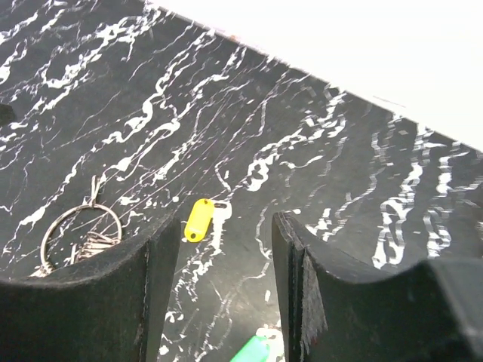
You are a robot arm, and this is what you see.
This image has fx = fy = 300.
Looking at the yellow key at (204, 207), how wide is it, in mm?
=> 23 millimeters
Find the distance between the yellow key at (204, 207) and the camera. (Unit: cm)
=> 32.2 centimeters
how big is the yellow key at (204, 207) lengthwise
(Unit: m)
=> 0.049 meters
